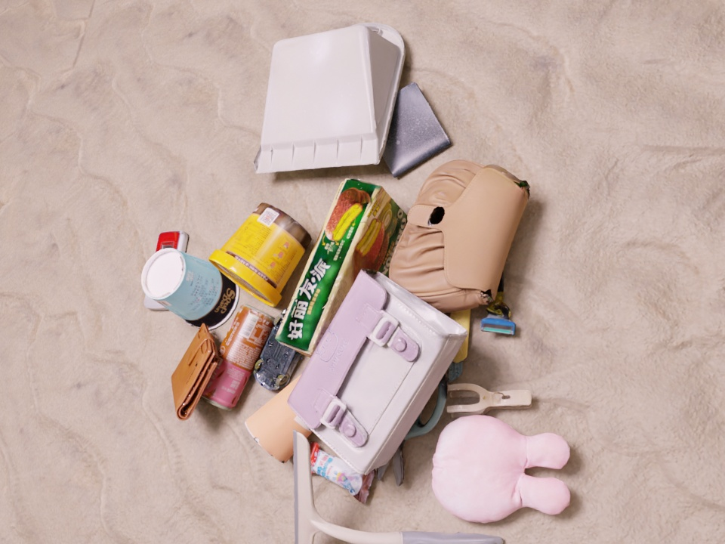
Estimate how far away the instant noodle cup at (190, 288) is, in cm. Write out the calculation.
Edges: (146, 262), (233, 312)
Real span ≈ 15.0 cm
Apparent span = sqrt((233 - 146)^2 + (312 - 262)^2) = 100 px
Focal length ≈ 690 px
Depth = focal length * real span / apparent span = 690 * 15.0 / 100 = 103.5 cm
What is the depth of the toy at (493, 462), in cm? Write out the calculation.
Edges: (432, 457), (570, 457)
Real span ≈ 15.7 cm
Apparent span = 570 - 432 = 138 px
Depth = focal length * real span / apparent span = 690 * 15.7 / 138 = 78.5 cm
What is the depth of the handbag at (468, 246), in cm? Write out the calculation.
Edges: (493, 165), (442, 312)
Real span ≈ 19.8 cm
Apparent span = sqrt((493 - 442)^2 + (312 - 165)^2) = 156 px
Depth = focal length * real span / apparent span = 690 * 19.8 / 156 = 87.6 cm
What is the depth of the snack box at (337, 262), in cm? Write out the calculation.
Edges: (380, 185), (306, 356)
Real span ≈ 24.9 cm
Apparent span = sqrt((380 - 306)^2 + (356 - 185)^2) = 186 px
Depth = focal length * real span / apparent span = 690 * 24.9 / 186 = 92.4 cm
